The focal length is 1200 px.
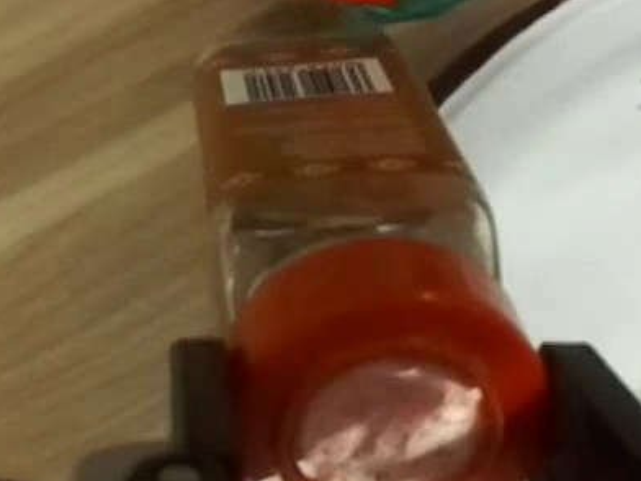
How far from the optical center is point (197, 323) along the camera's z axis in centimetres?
30.7

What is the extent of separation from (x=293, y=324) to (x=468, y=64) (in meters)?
0.142

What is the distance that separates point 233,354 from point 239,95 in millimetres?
65

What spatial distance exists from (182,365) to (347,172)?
0.146ft

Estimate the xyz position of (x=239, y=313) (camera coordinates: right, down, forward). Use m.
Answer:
(-0.012, 0.010, 0.170)

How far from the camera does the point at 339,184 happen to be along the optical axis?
180mm

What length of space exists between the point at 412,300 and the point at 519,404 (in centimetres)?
2.1

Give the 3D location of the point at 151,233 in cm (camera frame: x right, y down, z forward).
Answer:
(-4.2, -0.2, 29.3)

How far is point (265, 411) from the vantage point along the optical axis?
15.7 centimetres

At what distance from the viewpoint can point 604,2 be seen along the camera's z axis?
25.8 centimetres

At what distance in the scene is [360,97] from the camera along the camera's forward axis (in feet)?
0.683

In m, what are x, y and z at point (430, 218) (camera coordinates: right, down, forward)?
(0.015, -0.003, 0.176)

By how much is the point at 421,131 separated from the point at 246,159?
0.029m

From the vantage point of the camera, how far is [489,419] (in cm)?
16.2

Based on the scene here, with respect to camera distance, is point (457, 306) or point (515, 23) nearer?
point (457, 306)

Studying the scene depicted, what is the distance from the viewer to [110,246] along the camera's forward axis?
29.4 centimetres

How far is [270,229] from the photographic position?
0.574 ft

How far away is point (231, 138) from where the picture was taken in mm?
197
